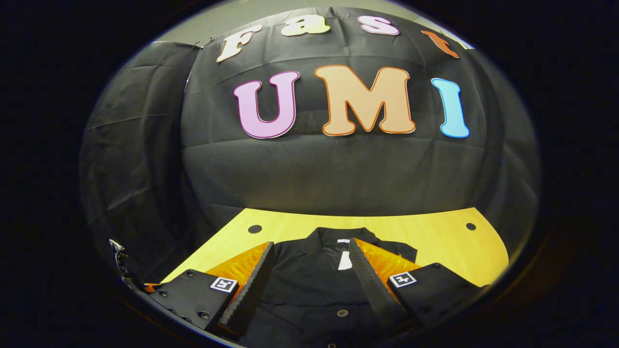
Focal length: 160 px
Locate the collar with one point. If it isn't there, say "can't see it".
x=343, y=236
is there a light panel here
No.
Work out how far the surface at x=301, y=288 is from the camera's viewpoint. Report lengths in cm. Leave out the unit.
30.8
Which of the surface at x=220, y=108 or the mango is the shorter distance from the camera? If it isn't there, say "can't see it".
can't see it
Find the table. Give the pixel, then the depth in cm. If it isn't there, say "can't see it".
x=435, y=237, 37.8 cm
The surface at x=266, y=158 — depth in cm? Leave out the unit.
63.3
